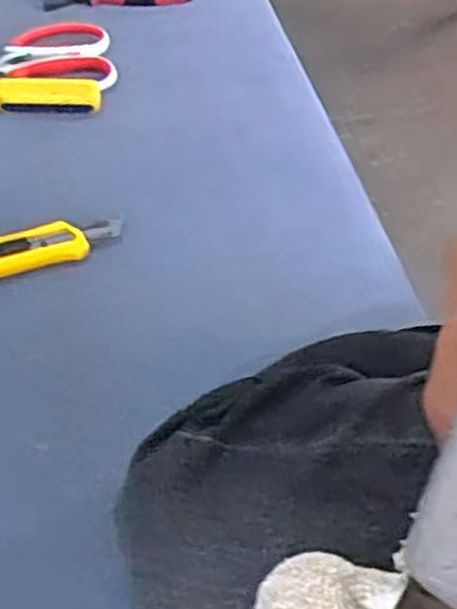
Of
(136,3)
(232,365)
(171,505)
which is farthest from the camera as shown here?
(136,3)

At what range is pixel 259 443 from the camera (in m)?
0.37

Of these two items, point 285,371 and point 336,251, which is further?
point 336,251

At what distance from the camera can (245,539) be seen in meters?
0.36

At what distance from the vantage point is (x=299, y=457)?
365 millimetres

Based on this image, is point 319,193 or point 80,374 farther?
point 319,193

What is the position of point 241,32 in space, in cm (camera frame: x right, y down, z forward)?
(1.4, -27.4, 79.3)

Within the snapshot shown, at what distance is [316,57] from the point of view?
2054 mm

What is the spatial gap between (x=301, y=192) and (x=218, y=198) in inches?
2.80

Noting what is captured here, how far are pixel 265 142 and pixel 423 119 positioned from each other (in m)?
1.37

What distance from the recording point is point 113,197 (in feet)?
2.02

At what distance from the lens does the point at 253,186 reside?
0.66 meters

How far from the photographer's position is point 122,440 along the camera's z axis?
50.0 cm

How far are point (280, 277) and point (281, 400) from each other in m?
0.21

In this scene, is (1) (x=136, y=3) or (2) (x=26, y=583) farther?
(1) (x=136, y=3)

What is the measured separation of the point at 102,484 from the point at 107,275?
0.517 feet

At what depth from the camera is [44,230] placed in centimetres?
57.5

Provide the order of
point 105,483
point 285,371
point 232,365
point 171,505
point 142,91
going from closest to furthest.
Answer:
point 171,505 → point 285,371 → point 105,483 → point 232,365 → point 142,91

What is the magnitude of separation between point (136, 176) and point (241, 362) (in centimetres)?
18.9

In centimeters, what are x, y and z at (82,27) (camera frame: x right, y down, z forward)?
(-14.2, -26.9, 75.7)

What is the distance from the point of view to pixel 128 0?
79.8 centimetres

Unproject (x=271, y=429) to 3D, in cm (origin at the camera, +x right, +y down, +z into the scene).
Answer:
(2.0, 5.8, 38.0)

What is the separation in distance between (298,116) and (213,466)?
1.401 ft
